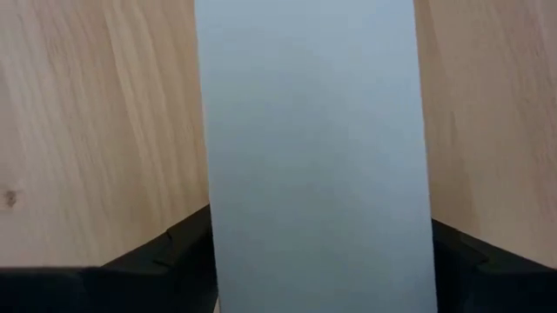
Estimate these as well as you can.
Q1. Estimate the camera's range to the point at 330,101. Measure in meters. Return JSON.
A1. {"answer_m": 0.065}

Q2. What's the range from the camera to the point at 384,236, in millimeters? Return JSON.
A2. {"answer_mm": 65}

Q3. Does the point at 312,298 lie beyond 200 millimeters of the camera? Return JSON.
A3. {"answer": false}

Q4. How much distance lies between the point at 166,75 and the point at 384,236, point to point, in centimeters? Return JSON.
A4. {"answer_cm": 9.9}

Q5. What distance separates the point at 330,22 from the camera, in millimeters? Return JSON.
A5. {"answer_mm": 64}

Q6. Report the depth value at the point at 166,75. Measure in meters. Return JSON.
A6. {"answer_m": 0.113}

